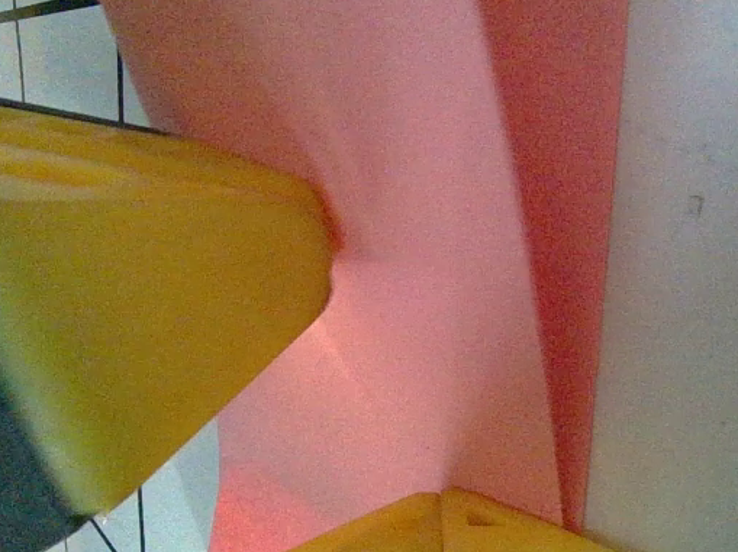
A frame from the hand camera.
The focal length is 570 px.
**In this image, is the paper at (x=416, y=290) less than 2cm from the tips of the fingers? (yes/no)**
No.

